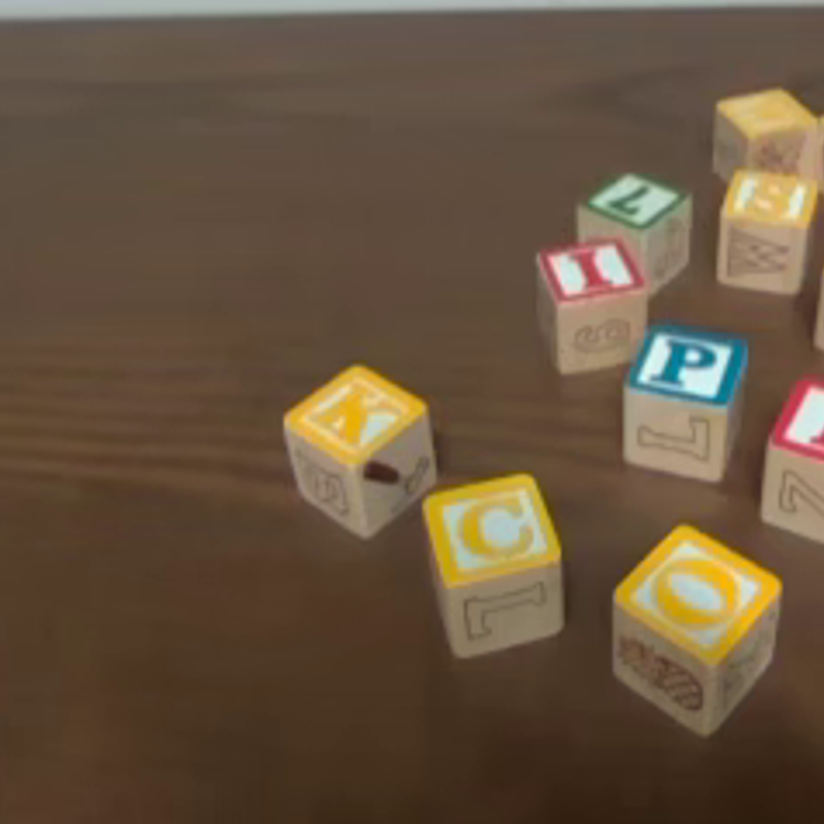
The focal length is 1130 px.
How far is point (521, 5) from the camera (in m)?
0.60
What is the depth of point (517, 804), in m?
0.25
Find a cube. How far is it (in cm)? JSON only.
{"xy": [694, 597], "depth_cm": 25.9}
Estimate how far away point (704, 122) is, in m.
0.49
